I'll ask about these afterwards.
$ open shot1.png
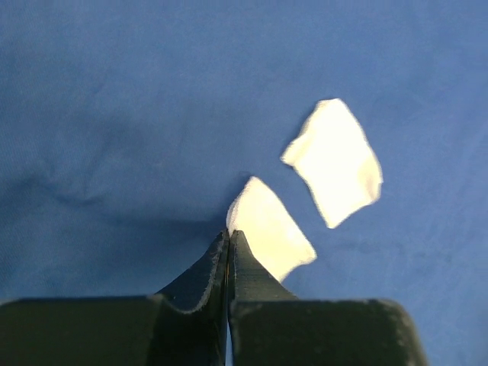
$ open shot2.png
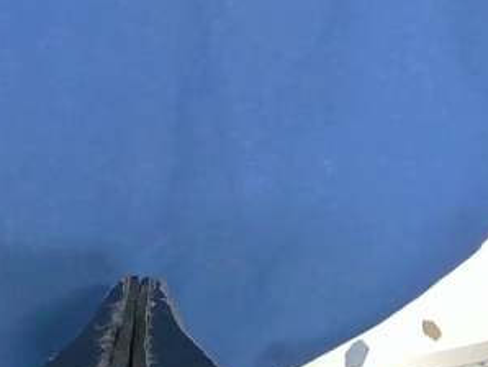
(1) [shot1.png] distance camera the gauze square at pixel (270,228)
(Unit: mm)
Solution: About 165 millimetres from the camera.
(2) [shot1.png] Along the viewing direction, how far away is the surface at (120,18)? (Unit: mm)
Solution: Its depth is about 117 millimetres.
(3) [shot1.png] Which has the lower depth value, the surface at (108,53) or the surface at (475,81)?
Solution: I'd say the surface at (108,53).
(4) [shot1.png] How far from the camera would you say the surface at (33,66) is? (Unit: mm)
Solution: Approximately 109 millimetres.
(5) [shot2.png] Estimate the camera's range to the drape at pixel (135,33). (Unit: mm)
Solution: 177 millimetres, roughly.
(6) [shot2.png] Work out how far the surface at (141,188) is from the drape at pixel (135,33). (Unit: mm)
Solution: It's about 44 millimetres.
